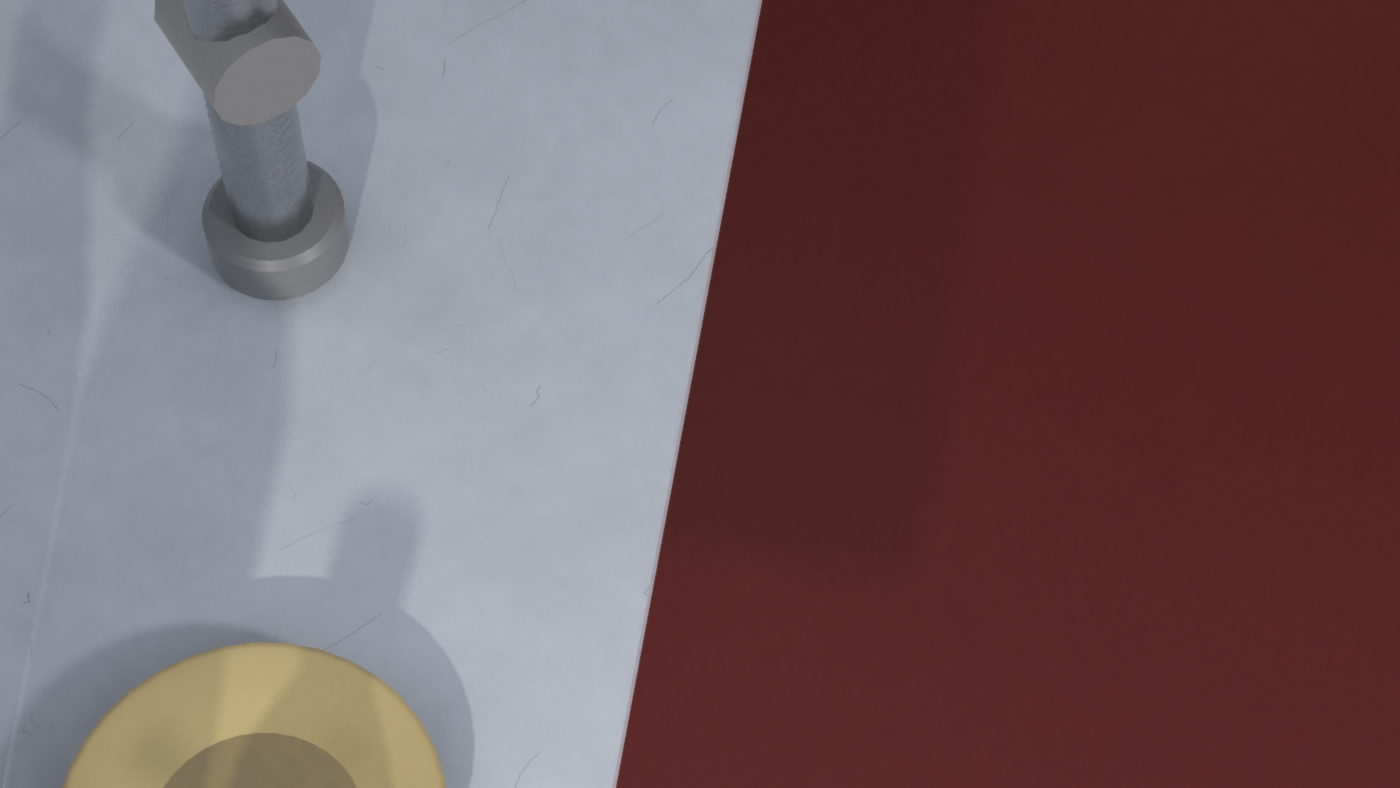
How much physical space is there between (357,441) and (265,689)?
5.71 inches

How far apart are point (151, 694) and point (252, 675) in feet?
0.154

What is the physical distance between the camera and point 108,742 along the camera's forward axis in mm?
1140

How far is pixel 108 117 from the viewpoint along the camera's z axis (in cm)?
134.1

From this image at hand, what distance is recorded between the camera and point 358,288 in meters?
1.290

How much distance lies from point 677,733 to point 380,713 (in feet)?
2.998

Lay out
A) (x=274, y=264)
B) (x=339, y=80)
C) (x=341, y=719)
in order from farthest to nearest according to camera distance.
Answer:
1. (x=339, y=80)
2. (x=274, y=264)
3. (x=341, y=719)

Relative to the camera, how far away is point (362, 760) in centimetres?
115.0

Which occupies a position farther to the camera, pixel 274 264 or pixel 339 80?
pixel 339 80

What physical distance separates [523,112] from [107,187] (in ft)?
0.740

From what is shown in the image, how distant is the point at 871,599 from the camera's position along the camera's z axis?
2.115 metres

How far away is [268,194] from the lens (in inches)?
48.26

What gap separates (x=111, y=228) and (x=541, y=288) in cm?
22.9

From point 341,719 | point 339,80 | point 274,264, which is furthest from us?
point 339,80

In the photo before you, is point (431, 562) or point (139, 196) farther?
point (139, 196)

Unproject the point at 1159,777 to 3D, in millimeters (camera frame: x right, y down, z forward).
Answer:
(378, 316, 2041)

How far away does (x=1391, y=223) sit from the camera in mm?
2330

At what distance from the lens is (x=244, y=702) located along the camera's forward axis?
3.807 ft

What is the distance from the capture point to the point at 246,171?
1208 mm

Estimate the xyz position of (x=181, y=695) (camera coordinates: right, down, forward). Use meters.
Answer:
(-0.242, 0.140, 1.155)

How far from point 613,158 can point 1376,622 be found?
105.1 cm

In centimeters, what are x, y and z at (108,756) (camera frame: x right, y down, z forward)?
(-27.1, 16.6, 113.8)
